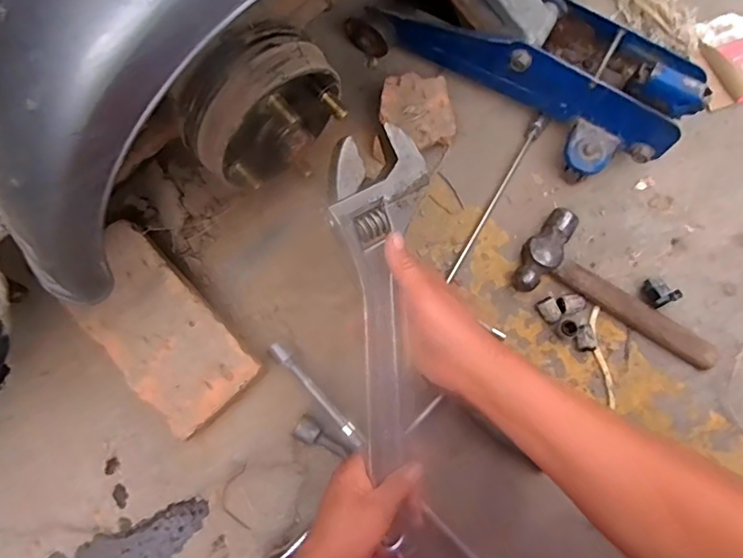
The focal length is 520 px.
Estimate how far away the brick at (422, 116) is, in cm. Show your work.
Edge pixels: (378, 117), (455, 117)
True size across the line of sight ≈ 9.4 cm
Size in pixels = 455 - 378 = 77 px
Depth = focal length · true size / size in pixels = 520 · 9.4 / 77 = 63.5 cm
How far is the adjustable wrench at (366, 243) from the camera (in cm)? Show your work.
Edge pixels: (398, 126), (371, 481)
True size across the line of sight ≈ 29.7 cm
Size in pixels = √((398 - 371)² + (481 - 126)²) = 356 px
Depth = focal length · true size / size in pixels = 520 · 29.7 / 356 = 43.4 cm
